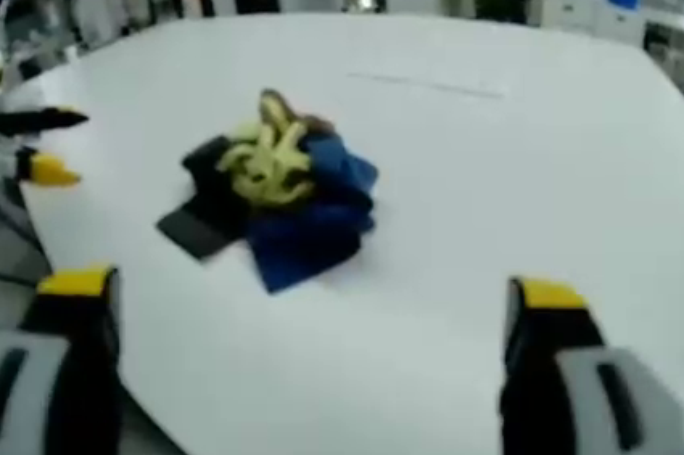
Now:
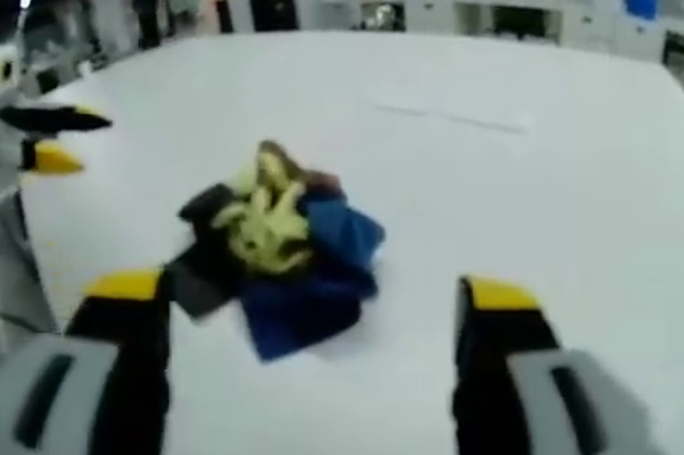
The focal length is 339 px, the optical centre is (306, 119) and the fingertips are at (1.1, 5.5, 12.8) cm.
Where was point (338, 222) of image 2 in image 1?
[337, 157]
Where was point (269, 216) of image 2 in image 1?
[274, 150]
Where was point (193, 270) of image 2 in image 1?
[197, 216]
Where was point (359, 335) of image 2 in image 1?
[361, 263]
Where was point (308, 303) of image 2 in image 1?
[311, 231]
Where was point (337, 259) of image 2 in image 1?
[337, 187]
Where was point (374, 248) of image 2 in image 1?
[370, 183]
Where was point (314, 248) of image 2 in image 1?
[316, 180]
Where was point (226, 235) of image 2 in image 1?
[229, 178]
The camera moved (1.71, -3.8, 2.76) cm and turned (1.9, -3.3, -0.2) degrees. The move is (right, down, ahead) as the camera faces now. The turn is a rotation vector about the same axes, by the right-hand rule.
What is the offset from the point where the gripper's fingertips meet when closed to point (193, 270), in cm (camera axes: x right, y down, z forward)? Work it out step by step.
Same point in image 1: (197, 216)
Lens distortion: too large to triangulate
Depth ≈ 29.5 cm
Right of the camera ≈ -11.0 cm
Down from the camera ≈ 14.8 cm
From the fingertips = (right, down, depth) − fingertips = (-11.0, 14.8, 29.5) − (1.1, 5.5, 12.8) = (-12.1, 9.3, 16.7) cm
Would the fingertips close on that exact spot? no
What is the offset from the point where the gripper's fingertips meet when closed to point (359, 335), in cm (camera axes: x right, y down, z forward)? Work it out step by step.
Same point in image 1: (361, 263)
Lens distortion: too large to triangulate
Depth ≈ 21.3 cm
Right of the camera ≈ 3.9 cm
Down from the camera ≈ 16.1 cm
From the fingertips = (right, down, depth) − fingertips = (3.9, 16.1, 21.3) − (1.1, 5.5, 12.8) = (2.8, 10.6, 8.5) cm
Would the fingertips close on that exact spot? no
